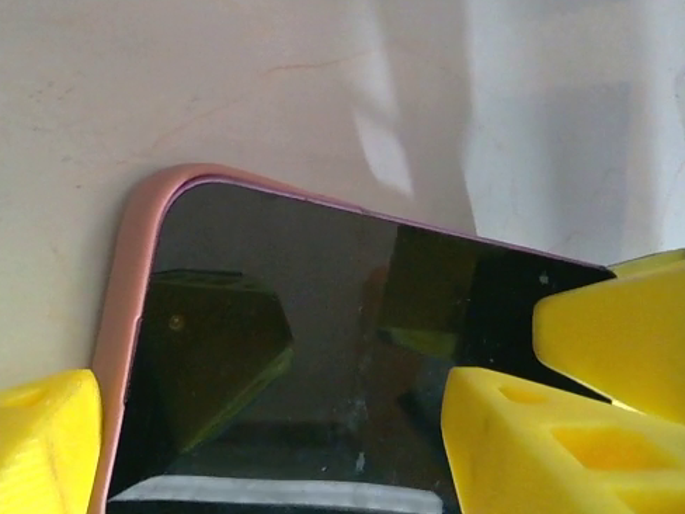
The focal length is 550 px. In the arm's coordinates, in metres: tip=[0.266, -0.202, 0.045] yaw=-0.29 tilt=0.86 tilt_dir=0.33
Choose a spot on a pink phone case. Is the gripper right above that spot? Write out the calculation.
Pink phone case: pixel (125, 305)
Going straight down, the gripper lands at: (222, 378)
Error right in the picture ≈ -0.017 m
Error up in the picture ≈ 0.016 m
Picture right, in the arm's axes = (cos(yaw), sin(yaw)) = (cos(-0.29), sin(-0.29)) = (0.958, -0.286)
Picture up, in the arm's axes = (-sin(yaw), cos(yaw)) = (0.286, 0.958)
Move = error right * picture right + error up * picture up = -0.017 * (0.958, -0.286) + 0.016 * (0.286, 0.958) = (-0.012, 0.020) m
New position = tip + move = (0.266, -0.202) + (-0.012, 0.020) = (0.254, -0.182) m
Length of the move = sqrt((-0.012)^2 + 0.020^2) = 0.023 m
Lined up (within 0.02 m)? 0.023 >= 0.02, so no
